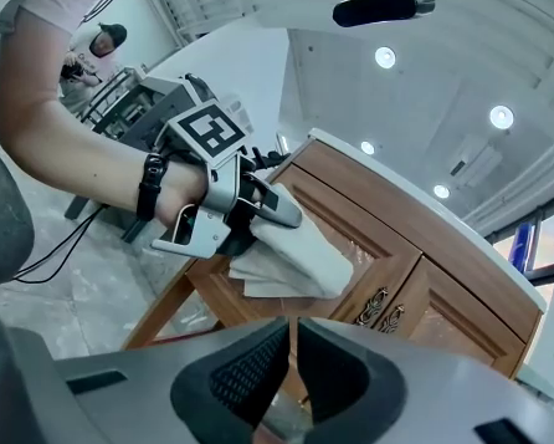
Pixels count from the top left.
Along the viewing direction, how far away is the cloth at 298,261?
A. 0.42m
B. 0.24m
B
From this vantage point, how far off is the ornate door handles at 373,306?
A. 0.23m
B. 0.12m
A
Which is further into the scene, the surface at 430,93 or the surface at 367,88?
A. the surface at 430,93
B. the surface at 367,88
B
Tell me the distance between the camera and the surface at 406,225.
A. 0.17m
B. 0.11m
C. 0.26m
C
What's the as-the-crow-flies distance from the ornate door handles at 373,306 to the surface at 213,56?
A. 3.87m
B. 6.16m
C. 2.43m
A
